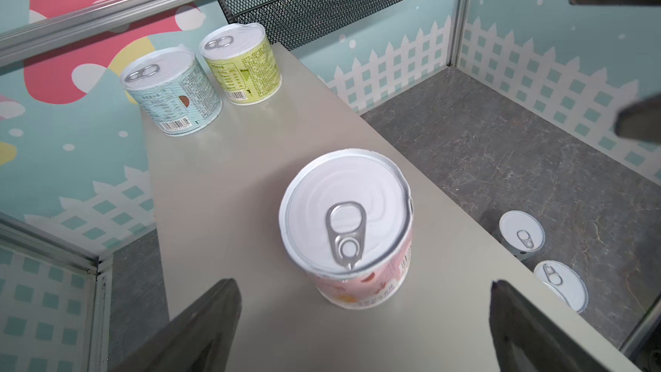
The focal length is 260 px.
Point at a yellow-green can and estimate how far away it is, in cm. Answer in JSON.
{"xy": [236, 51], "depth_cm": 27.5}
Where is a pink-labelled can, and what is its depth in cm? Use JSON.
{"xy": [345, 212], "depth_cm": 14.1}
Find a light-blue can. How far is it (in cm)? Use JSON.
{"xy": [165, 81], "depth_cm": 25.1}
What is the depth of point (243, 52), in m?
0.273
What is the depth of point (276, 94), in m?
0.324
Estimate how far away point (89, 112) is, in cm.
47.8
